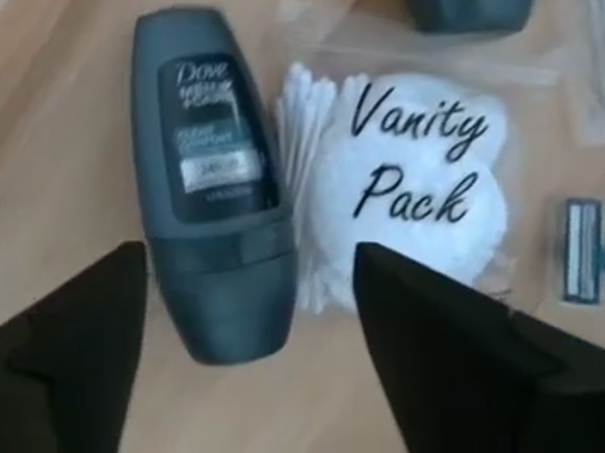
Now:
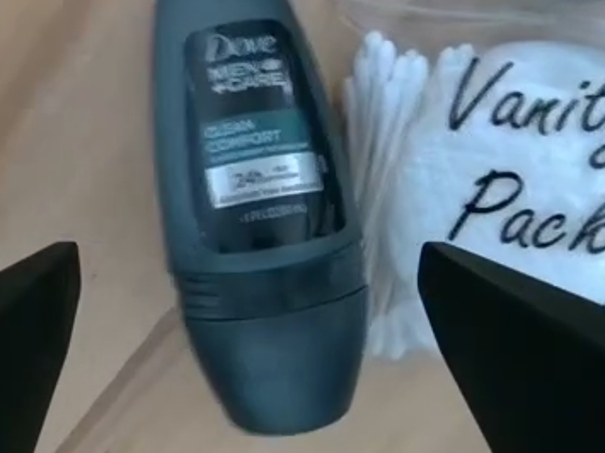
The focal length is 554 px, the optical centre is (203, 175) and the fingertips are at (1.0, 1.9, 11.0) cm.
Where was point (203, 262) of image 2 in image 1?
[175, 230]
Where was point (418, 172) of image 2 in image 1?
[330, 167]
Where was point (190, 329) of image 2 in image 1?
[161, 282]
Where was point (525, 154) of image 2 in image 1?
[404, 152]
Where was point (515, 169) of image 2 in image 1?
[397, 163]
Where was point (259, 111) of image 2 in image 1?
[217, 120]
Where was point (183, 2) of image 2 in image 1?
[156, 38]
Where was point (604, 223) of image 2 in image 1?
[457, 201]
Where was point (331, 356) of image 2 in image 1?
[271, 302]
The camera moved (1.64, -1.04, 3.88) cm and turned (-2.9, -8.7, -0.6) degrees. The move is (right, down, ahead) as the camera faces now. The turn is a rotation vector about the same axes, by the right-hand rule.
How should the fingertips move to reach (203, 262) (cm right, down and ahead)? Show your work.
Same point in image 1: (175, 230)
Lens distortion: small
Without the rotation = (175, 230) rotated by (2.9, 8.7, 0.6) degrees = (259, 202)
Shift in y = 202 - 262 = -60 px
Pixels from centre = 202 - 175 = 27 px
Depth = (focal length * move down - pixels from centre * move ahead) / shift = (554 * (-1.04) - 27 * 3.88) / (-60) = (-576.16 - 104.76) / (-60) = -680.92 / (-60) = 11.3 cm
Right of the camera = (x - centre x) * depth / focal length = (203 - 203) * 11.3 / 554 = 0.0 cm
Down from the camera = (y - centre y) * depth / focal length = (262 - 175) * 11.3 / 554 = 1.8 cm
Offset = (right, down, depth) - fingertips = (0.0, 1.8, 11.3) - (1.0, 1.9, 11.0) = (-1.0, -0.1, 0.3) cm
Between the fingers? yes
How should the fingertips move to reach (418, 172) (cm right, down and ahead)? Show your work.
Same point in image 1: (330, 167)
Lens distortion: small
Without the rotation = (330, 167) rotated by (2.9, 8.7, 0.6) degrees = (423, 140)
Shift in y = 140 - 172 = -32 px
Pixels from centre = 140 - 175 = -35 px
Depth = (focal length * move down - pixels from centre * move ahead) / shift = (554 * (-1.04) - (-35) * 3.88) / (-32) = (-576.16 - (-135.8)) / (-32) = -440.36 / (-32) = 13.8 cm
Right of the camera = (x - centre x) * depth / focal length = (418 - 203) * 13.8 / 554 = 5.4 cm
Down from the camera = (y - centre y) * depth / focal length = (172 - 175) * 13.8 / 554 = -0.1 cm
Offset = (right, down, depth) - fingertips = (5.4, -0.1, 13.8) - (1.0, 1.9, 11.0) = (4.4, -2.0, 2.8) cm
Between the fingers? no
